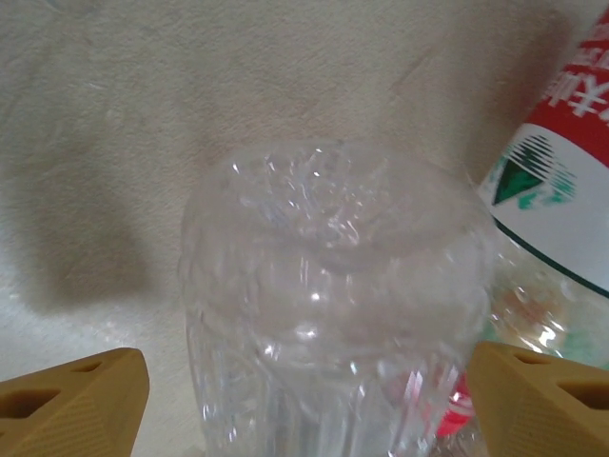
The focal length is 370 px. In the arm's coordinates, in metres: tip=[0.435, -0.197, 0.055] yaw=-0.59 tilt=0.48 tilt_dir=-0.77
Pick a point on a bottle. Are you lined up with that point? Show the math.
Bottle: pixel (337, 259)
Where the gripper would land: (260, 292)
Offset right in the picture ≈ 0.027 m
Offset up in the picture ≈ 0.005 m
Picture right, in the arm's axes = (cos(yaw), sin(yaw)) = (cos(-0.59), sin(-0.59)) = (0.831, -0.556)
Picture up, in the arm's axes = (-sin(yaw), cos(yaw)) = (0.556, 0.831)
Move = offset right × picture right + offset up × picture up = 0.027 × (0.831, -0.556) + 0.005 × (0.556, 0.831) = (0.025, -0.011) m
Target = tip + move = (0.435, -0.197) + (0.025, -0.011) = (0.460, -0.208) m
Length of the move = √(0.025² + (-0.011)²) = 0.027 m
Lined up (within 0.02 m)? 0.027 ≥ 0.02, so no
